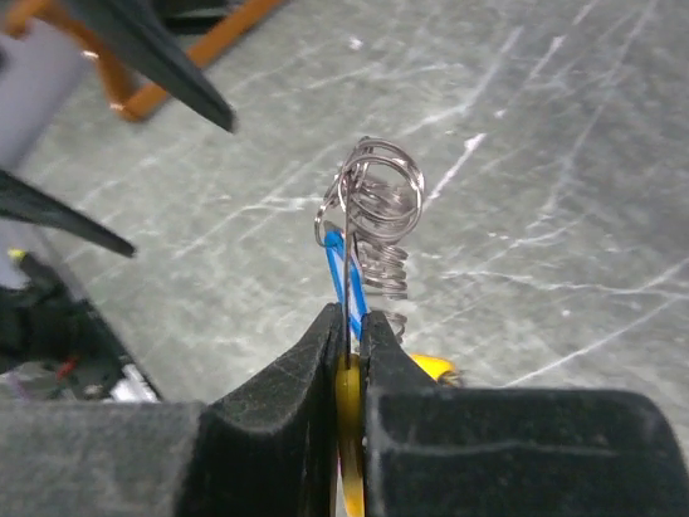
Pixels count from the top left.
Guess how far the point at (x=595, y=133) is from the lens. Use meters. It's roughly 0.424 m from the lens.
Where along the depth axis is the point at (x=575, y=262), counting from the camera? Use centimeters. It's about 41.5 cm away.
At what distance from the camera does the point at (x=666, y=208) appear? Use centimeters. The depth is 39.3 cm.
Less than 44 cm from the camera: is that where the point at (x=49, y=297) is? No
